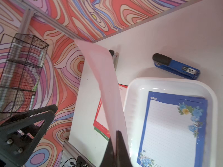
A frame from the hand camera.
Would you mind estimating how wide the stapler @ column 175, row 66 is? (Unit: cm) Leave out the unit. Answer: 4.3
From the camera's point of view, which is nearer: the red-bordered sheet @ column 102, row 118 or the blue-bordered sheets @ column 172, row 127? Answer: blue-bordered sheets
